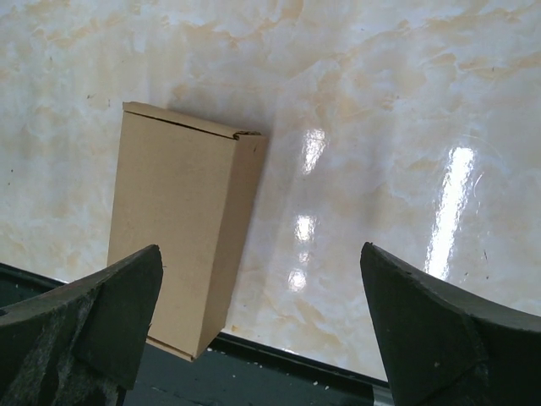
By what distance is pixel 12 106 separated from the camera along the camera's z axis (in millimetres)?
334

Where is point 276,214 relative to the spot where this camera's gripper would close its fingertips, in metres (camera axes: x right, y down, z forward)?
(0.009, -0.013, 0.122)

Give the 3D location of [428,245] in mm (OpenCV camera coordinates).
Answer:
(116, 29, 241)

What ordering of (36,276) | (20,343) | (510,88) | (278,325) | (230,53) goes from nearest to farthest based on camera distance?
1. (20,343)
2. (510,88)
3. (230,53)
4. (278,325)
5. (36,276)

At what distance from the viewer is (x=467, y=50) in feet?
0.696

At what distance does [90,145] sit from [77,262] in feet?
0.413

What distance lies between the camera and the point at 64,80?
0.309 meters

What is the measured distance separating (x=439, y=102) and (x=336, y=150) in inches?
2.97

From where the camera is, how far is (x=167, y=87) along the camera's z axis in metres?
0.279

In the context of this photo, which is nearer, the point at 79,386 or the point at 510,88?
the point at 79,386

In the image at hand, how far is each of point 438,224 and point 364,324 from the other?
0.321 ft

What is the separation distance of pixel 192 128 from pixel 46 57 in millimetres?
203

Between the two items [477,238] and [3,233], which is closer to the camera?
[477,238]

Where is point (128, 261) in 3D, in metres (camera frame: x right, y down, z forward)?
(-0.049, 0.019, 0.114)

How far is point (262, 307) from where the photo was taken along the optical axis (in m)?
0.291

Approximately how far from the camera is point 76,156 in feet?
1.053

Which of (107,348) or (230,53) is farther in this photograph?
(230,53)

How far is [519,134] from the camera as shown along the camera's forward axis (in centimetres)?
21.2

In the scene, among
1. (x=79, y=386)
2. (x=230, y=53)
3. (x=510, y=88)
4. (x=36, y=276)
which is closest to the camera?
(x=79, y=386)

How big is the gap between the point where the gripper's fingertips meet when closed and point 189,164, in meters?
0.105

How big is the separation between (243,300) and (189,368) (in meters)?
0.096

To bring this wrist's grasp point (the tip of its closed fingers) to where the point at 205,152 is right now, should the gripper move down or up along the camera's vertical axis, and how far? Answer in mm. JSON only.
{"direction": "up", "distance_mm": 56}

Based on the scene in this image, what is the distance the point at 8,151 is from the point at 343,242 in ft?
1.167

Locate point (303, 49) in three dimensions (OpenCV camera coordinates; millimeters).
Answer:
(25, -115, 242)

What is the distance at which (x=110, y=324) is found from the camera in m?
0.097

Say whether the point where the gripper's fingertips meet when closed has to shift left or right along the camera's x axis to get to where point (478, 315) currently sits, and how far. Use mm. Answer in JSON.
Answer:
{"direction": "right", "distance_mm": 51}

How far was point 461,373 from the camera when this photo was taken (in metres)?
0.073
